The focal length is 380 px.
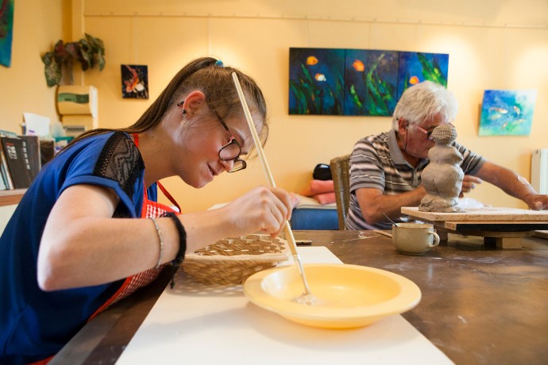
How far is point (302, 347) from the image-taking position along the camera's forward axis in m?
0.54

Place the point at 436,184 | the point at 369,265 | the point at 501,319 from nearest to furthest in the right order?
the point at 501,319
the point at 369,265
the point at 436,184

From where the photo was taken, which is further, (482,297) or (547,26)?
(547,26)

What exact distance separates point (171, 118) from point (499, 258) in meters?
1.02

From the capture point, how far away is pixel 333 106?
13.6 ft

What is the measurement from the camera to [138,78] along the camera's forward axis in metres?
4.08

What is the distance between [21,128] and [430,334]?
342cm

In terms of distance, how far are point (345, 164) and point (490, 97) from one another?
2.89 meters

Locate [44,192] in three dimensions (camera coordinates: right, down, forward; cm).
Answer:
(-48, 2, 80)

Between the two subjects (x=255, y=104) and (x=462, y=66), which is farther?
(x=462, y=66)

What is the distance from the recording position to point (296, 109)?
4164 mm

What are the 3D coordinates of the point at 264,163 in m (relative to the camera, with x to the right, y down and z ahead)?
(-0.02, -0.04, 0.80)

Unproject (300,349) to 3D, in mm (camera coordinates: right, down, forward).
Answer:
(38, 237, 539)

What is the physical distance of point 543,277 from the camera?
0.92m

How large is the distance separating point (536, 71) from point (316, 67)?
2.58m

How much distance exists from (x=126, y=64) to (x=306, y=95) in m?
1.96

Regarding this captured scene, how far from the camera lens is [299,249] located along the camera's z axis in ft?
3.97

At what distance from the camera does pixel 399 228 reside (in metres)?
1.16

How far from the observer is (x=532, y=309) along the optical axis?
0.71m

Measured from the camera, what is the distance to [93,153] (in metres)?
0.72

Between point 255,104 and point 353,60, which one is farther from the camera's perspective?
point 353,60

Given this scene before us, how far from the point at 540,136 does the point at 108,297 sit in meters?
5.08

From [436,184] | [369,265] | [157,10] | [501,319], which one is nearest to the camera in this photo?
[501,319]
